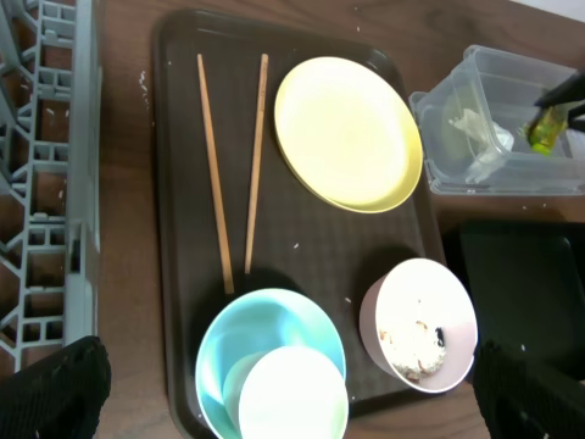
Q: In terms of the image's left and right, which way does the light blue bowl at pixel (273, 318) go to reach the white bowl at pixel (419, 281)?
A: Right.
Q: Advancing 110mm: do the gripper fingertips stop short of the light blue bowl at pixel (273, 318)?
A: Yes.
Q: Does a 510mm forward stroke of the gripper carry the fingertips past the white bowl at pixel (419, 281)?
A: Yes.
